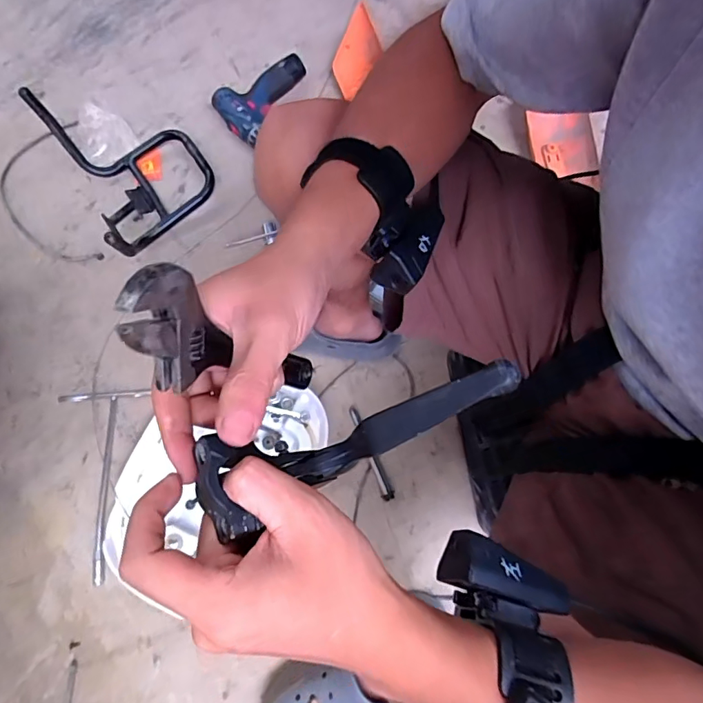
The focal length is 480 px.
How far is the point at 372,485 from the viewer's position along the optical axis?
73.8 cm

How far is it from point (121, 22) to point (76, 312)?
669 millimetres

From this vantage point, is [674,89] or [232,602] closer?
[232,602]

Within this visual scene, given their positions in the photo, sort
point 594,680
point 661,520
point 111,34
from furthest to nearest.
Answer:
point 111,34 → point 661,520 → point 594,680

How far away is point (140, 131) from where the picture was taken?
925mm

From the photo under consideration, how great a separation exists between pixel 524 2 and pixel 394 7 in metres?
0.953

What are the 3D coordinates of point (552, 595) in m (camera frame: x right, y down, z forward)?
(0.113, 0.138, 0.276)

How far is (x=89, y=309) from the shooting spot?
0.818m

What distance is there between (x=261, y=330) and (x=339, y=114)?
0.237 m

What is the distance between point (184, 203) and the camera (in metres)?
0.897

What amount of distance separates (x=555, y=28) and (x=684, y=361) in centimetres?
21.2

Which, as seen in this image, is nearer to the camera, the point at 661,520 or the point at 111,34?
the point at 661,520

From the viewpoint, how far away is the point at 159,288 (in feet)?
0.630

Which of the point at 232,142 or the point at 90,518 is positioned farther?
the point at 232,142

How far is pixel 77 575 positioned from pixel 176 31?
1.058m

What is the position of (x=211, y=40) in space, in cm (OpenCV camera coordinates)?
(-29.6, -65.5, 101.8)

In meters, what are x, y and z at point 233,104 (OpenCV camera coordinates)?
(-0.218, -0.454, 0.889)

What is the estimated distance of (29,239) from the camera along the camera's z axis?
84.6 cm

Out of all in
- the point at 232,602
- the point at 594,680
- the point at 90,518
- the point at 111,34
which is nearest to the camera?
the point at 232,602

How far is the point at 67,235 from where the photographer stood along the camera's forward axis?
86.2 cm

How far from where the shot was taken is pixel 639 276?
30.4cm

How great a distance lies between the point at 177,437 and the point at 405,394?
1.957 feet

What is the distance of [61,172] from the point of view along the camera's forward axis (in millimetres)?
897
